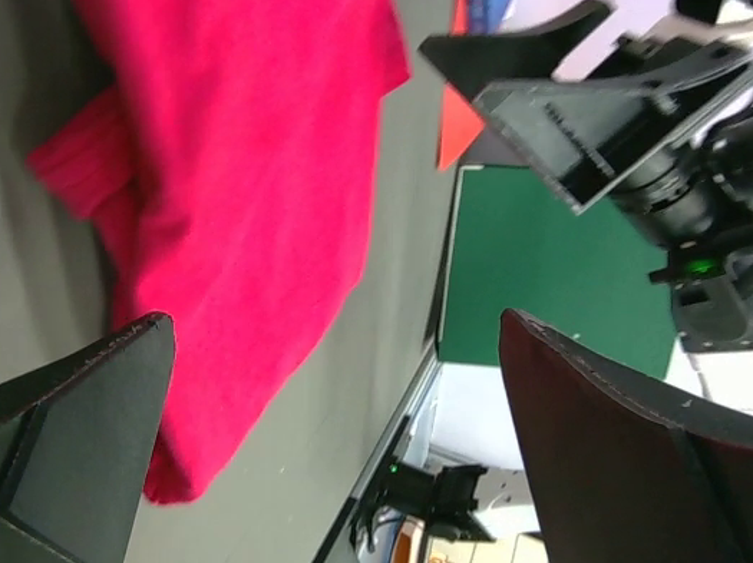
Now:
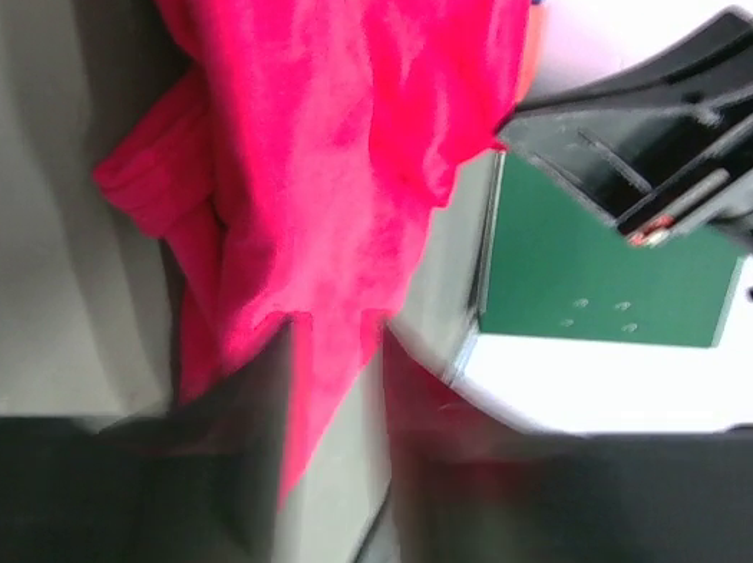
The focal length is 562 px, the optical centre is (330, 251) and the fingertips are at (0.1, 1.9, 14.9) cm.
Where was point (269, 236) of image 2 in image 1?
[182, 217]
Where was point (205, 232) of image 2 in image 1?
[126, 213]
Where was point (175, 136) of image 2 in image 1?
[103, 127]
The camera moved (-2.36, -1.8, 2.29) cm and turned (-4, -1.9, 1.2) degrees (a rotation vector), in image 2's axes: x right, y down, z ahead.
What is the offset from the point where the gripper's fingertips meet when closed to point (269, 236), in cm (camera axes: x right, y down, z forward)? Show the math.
In image 1: (182, 217)
Lens distortion: small
Without the rotation = (182, 217) rotated by (4, 1.9, -1.2) degrees = (200, 181)
Shift in x = 200 - 269 = -69 px
Pixels from centre = 200 - 330 = -130 px
Depth = (focal length * move right - pixels from centre * move ahead) / shift = (562 * (-2.36) - (-130) * 2.29) / (-69) = (-1326.32 - (-297.7)) / (-69) = -1028.62 / (-69) = 14.9 cm
Right of the camera = (x - centre x) * depth / focal length = (269 - 330) * 14.9 / 562 = -1.6 cm
Down from the camera = (y - centre y) * depth / focal length = (236 - 251) * 14.9 / 562 = -0.4 cm
Offset = (right, down, depth) - fingertips = (-1.6, -0.4, 14.9) - (0.1, 1.9, 14.9) = (-1.7, -2.3, 0.0) cm
Would closing now pinch that exact spot? no
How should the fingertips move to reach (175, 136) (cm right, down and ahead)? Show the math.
In image 1: (103, 127)
Lens distortion: small
Without the rotation = (103, 127) rotated by (4, 1.9, -1.2) degrees = (118, 92)
Shift in x = 118 - 175 = -57 px
Pixels from centre = 118 - 330 = -212 px
Depth = (focal length * move right - pixels from centre * move ahead) / shift = (562 * (-2.36) - (-212) * 2.29) / (-57) = (-1326.32 - (-485.48)) / (-57) = -840.84 / (-57) = 14.8 cm
Right of the camera = (x - centre x) * depth / focal length = (175 - 330) * 14.8 / 562 = -4.1 cm
Down from the camera = (y - centre y) * depth / focal length = (136 - 251) * 14.8 / 562 = -3.0 cm
Offset = (right, down, depth) - fingertips = (-4.1, -3.0, 14.8) - (0.1, 1.9, 14.9) = (-4.2, -4.9, -0.1) cm
Would closing now pinch that exact spot? no
